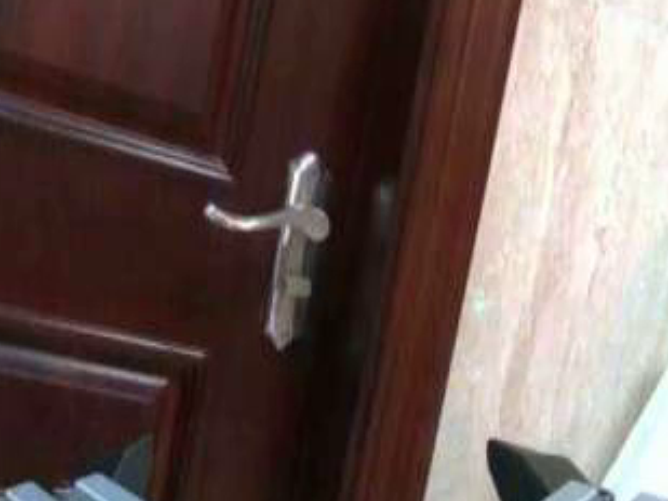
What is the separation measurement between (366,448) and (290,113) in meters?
0.244

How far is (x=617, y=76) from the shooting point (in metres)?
0.692

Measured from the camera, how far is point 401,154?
646mm

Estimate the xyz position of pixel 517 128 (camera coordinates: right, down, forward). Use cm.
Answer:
(16.6, -8.4, 66.1)

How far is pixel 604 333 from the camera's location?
71.4 cm

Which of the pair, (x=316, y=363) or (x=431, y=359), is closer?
(x=431, y=359)

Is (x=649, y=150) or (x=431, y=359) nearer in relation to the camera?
(x=431, y=359)

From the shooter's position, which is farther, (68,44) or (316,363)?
(316,363)

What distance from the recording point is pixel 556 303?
0.692 metres

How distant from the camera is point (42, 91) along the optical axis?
60.3 cm

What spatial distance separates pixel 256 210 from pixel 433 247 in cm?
17.2

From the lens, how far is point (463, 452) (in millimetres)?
675

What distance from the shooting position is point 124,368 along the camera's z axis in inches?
25.49

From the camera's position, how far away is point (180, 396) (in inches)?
26.28

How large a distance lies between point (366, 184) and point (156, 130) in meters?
0.199

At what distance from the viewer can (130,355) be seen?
64.9 cm

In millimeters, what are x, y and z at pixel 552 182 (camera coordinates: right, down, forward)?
(202, -48, 678)

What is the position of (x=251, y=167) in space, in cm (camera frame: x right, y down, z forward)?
(-8.0, -5.9, 67.2)

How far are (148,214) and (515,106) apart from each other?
34.4 centimetres

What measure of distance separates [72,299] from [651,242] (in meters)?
0.557

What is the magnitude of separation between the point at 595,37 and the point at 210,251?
1.283ft
